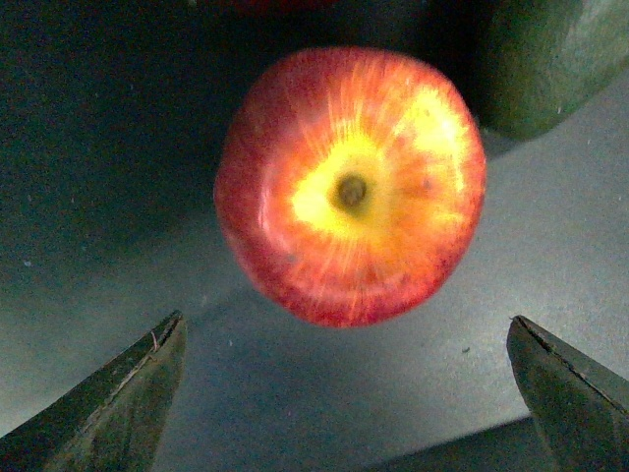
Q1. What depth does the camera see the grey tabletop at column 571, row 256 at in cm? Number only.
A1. 16.4

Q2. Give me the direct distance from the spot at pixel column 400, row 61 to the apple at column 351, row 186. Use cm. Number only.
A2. 3.2

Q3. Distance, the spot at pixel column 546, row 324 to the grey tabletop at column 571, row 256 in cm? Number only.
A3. 3.1

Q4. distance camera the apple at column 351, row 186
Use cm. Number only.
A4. 9.3

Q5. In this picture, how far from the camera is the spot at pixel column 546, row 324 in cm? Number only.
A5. 17.0

